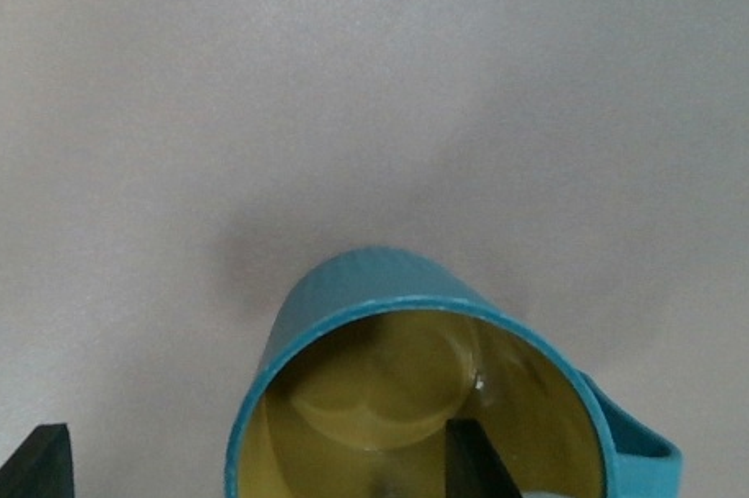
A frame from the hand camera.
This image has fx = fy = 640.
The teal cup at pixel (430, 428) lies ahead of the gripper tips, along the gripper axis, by 5.0 cm.
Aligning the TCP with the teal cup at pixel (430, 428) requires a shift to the right.
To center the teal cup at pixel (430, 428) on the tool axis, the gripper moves 5.6 cm to the right and 2.4 cm down.
